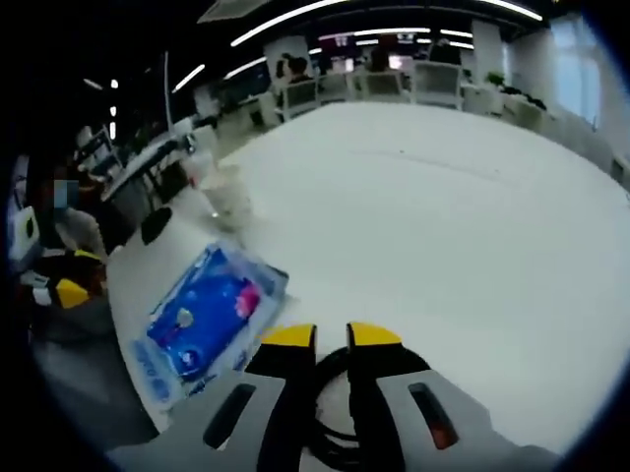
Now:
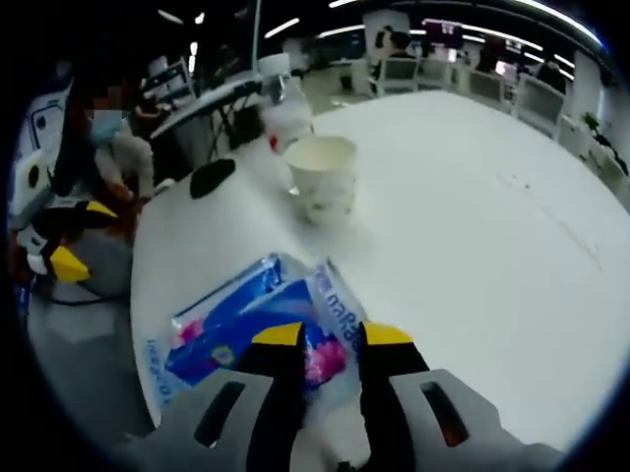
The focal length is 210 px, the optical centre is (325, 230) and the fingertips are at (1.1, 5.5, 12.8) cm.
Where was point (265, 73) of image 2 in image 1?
[177, 133]
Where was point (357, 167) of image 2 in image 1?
[245, 179]
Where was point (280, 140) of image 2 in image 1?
[196, 178]
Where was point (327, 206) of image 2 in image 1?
[232, 210]
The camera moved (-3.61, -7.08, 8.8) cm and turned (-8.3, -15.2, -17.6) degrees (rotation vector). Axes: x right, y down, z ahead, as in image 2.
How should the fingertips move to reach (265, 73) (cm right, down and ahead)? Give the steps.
Same point in image 1: (177, 133)
Lens distortion: too large to triangulate
Depth: about 16.4 cm
Right of the camera: about -6.2 cm
Down from the camera: about -16.2 cm
Offset = (right, down, depth) - fingertips = (-6.2, -16.2, 16.4) - (1.1, 5.5, 12.8) = (-7.3, -21.7, 3.6) cm
Between the fingers? no
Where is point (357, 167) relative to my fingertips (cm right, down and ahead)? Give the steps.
Same point in image 1: (245, 179)
Lens distortion: too large to triangulate
Depth: about 29.6 cm
Right of the camera: about 4.8 cm
Down from the camera: about -9.3 cm
Offset = (right, down, depth) - fingertips = (4.8, -9.3, 29.6) - (1.1, 5.5, 12.8) = (3.7, -14.8, 16.8) cm
Between the fingers? no
